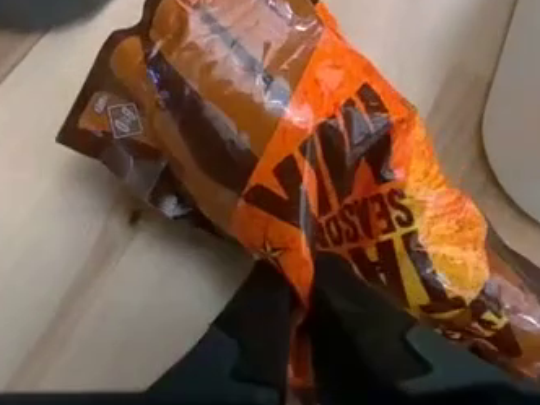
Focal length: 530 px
Operator: How far off is the point at <288, 101> from the point at <365, 101> (cm)? Leave out the unit.
Robot: 1.5
Operator: Need depth of the point at <392, 326> from the camera. Measure in cm. Leave out the unit.
Robot: 7.6
Operator: For this image, determine the depth of the point at <306, 60>. Measure in cm. Leave out the unit.
Robot: 9.2
Operator: I'd like the distance from the camera to the point at <365, 101>. Measure in cm. Leave out the unit.
Robot: 9.4
